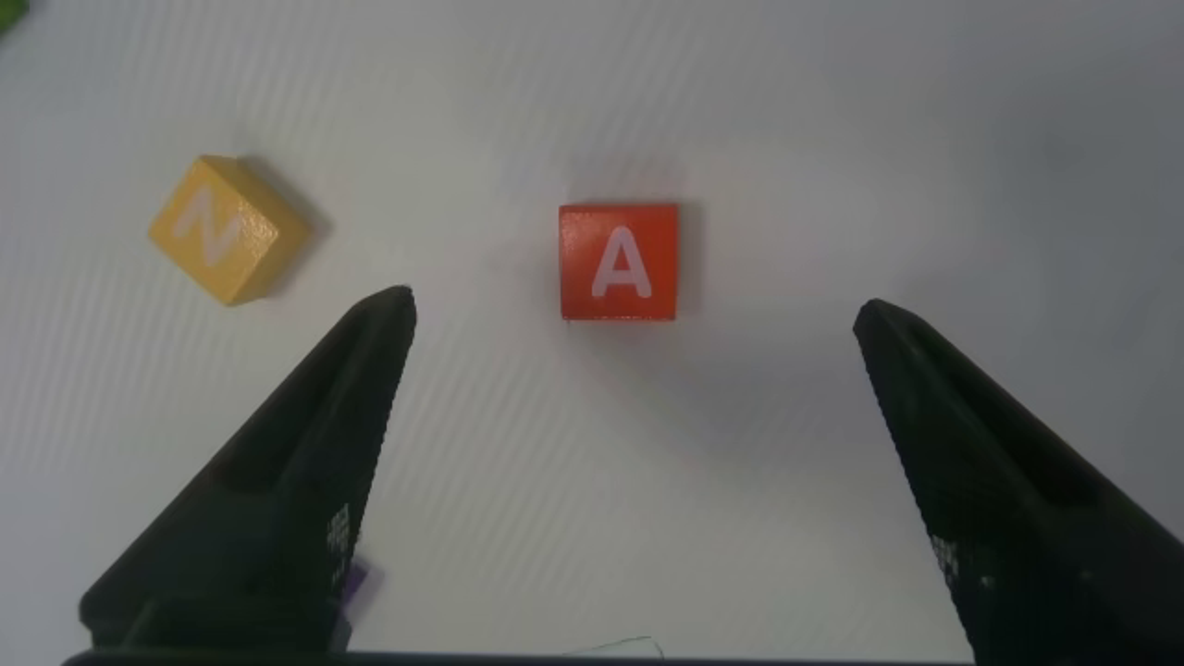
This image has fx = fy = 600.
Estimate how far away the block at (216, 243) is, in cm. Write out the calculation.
Real size ≈ 3.2 cm
Edges: (190, 275), (265, 185)
Size in pixels = sqrt((265 - 190)^2 + (275 - 185)^2) = 117 px
Depth = focal length * real size / size in pixels = 600 * 3.2 / 117 = 16.4 cm
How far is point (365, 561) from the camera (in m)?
0.20
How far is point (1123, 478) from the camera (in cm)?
16.7
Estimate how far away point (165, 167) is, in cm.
17.5
